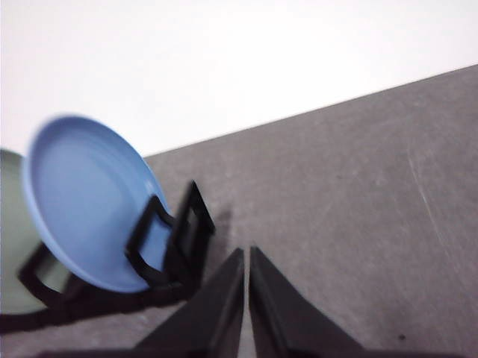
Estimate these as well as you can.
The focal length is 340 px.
Give the horizontal offset in the image from the fingertips to the blue plate at (90, 202). In mm, please. Answer in a sentence.
The arm's lateral step to align the jaws with the blue plate at (90, 202) is 168 mm left.

Is the blue plate at (90, 202) still farther away than 470 mm along the line the tool tip is pointing?
no

